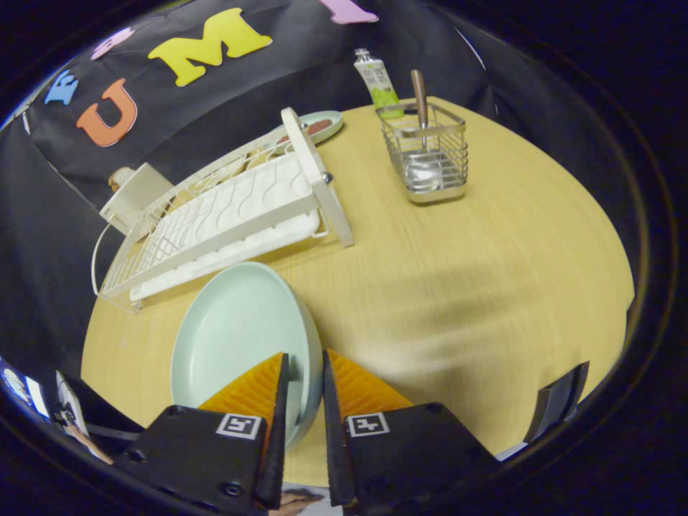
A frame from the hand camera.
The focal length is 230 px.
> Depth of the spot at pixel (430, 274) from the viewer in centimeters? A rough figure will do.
20 centimeters
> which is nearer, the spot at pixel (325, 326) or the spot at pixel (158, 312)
the spot at pixel (325, 326)
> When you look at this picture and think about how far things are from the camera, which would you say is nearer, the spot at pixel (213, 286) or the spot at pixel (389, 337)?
the spot at pixel (389, 337)
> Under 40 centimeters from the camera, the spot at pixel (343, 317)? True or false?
true
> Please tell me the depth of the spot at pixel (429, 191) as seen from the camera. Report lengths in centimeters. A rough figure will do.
24 centimeters
